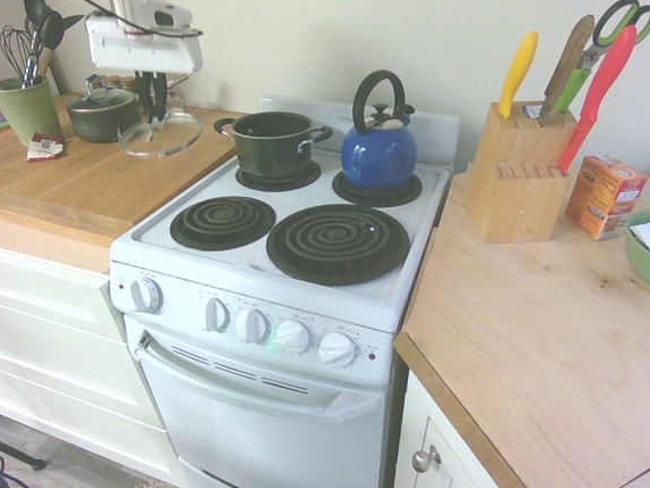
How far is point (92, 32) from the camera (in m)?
0.782
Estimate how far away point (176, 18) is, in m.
0.741
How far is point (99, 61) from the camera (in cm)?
80.9
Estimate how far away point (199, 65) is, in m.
0.803
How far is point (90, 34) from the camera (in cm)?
78.5
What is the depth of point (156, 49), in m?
0.785
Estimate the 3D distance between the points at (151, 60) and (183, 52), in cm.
6.5
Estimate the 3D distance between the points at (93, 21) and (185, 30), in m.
0.173
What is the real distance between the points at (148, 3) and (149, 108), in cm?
19.0
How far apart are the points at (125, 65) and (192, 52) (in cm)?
13.6
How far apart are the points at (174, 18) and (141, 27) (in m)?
0.067
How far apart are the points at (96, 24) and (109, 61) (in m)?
0.063
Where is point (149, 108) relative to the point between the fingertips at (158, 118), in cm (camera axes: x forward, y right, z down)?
-2.1, -0.9, -1.4
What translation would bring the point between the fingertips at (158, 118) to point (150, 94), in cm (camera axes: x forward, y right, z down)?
-3.5, -0.1, -3.7
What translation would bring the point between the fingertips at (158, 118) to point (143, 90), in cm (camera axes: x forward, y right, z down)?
-3.9, -1.2, -4.4
